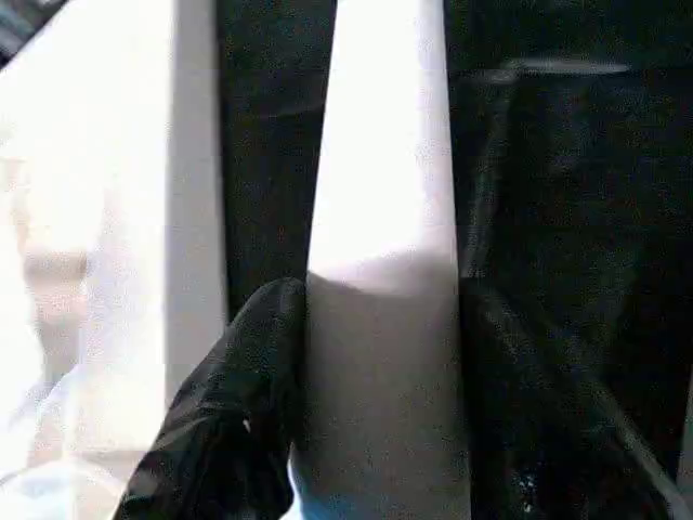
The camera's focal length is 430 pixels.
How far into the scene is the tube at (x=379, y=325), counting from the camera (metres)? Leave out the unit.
0.094
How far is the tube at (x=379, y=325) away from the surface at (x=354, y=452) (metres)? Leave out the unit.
0.026
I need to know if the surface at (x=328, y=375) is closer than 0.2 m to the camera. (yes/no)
yes
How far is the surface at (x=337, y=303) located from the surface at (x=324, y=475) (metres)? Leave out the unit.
0.036
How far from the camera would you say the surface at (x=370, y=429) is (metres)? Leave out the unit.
0.086
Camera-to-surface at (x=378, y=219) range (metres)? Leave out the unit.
0.102
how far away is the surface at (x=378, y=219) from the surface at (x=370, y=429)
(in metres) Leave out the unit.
0.047
